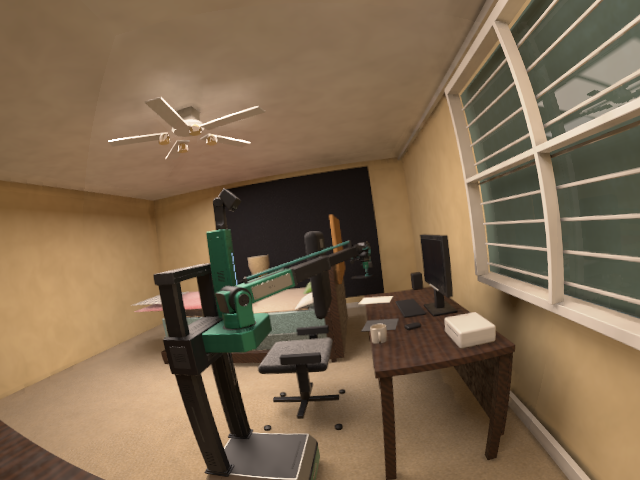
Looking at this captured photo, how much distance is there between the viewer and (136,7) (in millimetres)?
992

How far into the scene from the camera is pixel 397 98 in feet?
8.904

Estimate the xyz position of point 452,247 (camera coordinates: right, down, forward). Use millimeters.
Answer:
(1461, 83, 3117)

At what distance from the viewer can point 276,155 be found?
169.07 inches

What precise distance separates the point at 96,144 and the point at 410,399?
12.524ft

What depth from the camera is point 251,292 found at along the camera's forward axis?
135.7 cm

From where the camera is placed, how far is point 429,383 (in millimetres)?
2311

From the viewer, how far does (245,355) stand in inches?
127.05

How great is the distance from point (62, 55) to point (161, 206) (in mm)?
5198

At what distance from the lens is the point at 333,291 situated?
10.182 feet

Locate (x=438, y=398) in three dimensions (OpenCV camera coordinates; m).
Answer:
(0.938, 1.254, 2.041)

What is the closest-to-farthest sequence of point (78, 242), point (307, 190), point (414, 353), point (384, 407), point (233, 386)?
point (384, 407) < point (414, 353) < point (233, 386) < point (78, 242) < point (307, 190)

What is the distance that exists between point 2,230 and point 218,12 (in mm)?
3751

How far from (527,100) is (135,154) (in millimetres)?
3740

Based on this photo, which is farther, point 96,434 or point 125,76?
point 96,434

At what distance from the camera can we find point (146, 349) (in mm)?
3977

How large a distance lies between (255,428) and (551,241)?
2279 millimetres

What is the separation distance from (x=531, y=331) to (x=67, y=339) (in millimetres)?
5333

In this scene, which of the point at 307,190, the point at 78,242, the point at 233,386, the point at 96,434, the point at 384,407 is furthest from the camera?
the point at 307,190

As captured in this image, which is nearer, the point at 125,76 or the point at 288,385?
the point at 125,76

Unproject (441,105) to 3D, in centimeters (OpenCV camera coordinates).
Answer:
(122.1, -135.2, 266.6)

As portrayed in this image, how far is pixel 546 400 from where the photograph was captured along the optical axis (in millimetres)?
1278
